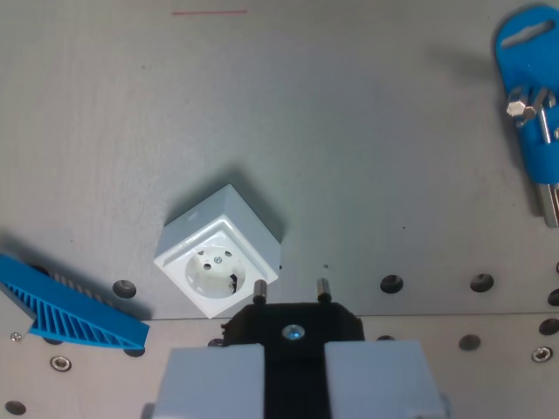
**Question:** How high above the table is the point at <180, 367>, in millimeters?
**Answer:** about 262 millimeters

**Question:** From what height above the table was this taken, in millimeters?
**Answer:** about 340 millimeters

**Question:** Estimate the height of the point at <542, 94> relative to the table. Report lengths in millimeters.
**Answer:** about 28 millimeters

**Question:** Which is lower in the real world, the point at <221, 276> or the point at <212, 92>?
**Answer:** the point at <212, 92>

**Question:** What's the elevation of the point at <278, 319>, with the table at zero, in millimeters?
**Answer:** about 245 millimeters

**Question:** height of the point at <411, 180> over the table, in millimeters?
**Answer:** about 0 millimeters

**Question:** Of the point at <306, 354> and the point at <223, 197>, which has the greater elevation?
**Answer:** the point at <306, 354>

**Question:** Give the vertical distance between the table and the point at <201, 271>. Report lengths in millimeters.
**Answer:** about 34 millimeters

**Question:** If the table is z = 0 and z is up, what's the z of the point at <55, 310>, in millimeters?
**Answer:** about 29 millimeters

